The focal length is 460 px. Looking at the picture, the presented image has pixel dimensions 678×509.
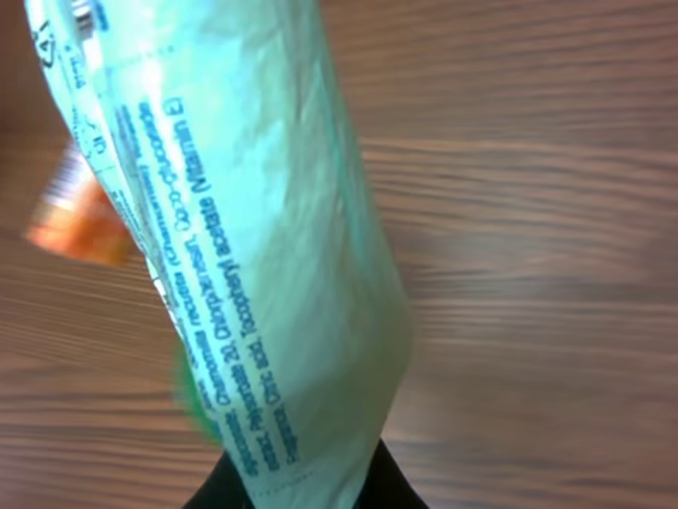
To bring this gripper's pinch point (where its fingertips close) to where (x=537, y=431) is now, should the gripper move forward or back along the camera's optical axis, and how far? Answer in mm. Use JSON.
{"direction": "forward", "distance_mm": 134}

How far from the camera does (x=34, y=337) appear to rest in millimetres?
309

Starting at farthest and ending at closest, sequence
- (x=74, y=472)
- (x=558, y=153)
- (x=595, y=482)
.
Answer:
1. (x=74, y=472)
2. (x=558, y=153)
3. (x=595, y=482)

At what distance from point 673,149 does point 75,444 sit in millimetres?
385

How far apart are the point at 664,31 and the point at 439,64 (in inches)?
4.42

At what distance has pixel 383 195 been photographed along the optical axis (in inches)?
10.45

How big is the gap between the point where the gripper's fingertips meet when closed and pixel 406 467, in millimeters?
169

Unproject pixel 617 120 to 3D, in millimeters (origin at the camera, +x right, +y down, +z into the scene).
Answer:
(144, -69, 242)

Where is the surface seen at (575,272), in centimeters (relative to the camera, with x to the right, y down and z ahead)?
(11.9, 0.9, 23.6)

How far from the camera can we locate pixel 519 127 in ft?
0.831

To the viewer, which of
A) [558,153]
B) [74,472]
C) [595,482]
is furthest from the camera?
[74,472]

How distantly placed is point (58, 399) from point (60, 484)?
54mm

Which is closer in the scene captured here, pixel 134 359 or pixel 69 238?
pixel 69 238

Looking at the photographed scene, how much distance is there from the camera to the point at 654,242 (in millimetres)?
230

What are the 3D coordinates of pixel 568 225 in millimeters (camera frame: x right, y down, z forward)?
(117, -15, 240)

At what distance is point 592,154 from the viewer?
242mm

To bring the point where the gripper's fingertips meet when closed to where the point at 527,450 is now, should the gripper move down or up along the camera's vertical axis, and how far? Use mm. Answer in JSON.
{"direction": "down", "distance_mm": 62}

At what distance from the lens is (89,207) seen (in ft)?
0.860

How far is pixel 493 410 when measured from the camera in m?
0.235

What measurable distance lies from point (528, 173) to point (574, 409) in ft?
0.396

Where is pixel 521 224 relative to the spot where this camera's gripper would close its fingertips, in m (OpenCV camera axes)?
(0.101, -0.050, 0.151)

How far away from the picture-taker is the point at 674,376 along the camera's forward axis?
0.219m

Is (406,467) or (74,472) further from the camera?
(74,472)

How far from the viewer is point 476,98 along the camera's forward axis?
10.28 inches

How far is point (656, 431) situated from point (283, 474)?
226 millimetres

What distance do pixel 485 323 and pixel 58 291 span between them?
28.1 centimetres

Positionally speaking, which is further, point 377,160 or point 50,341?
point 50,341
